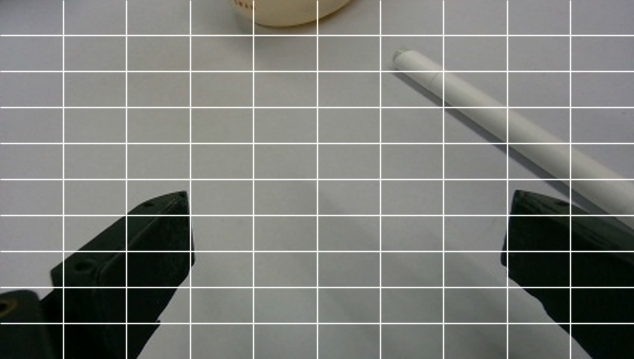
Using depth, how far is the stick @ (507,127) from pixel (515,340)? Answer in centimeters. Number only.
8.6
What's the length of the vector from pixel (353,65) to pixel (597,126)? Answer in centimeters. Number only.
11.9
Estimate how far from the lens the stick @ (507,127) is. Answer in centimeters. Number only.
14.3
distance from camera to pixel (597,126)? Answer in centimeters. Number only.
14.0
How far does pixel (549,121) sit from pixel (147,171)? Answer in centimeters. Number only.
20.0
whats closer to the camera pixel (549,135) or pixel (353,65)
pixel (549,135)
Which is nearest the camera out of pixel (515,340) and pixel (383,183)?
pixel (515,340)
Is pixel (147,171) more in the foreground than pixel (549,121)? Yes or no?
no
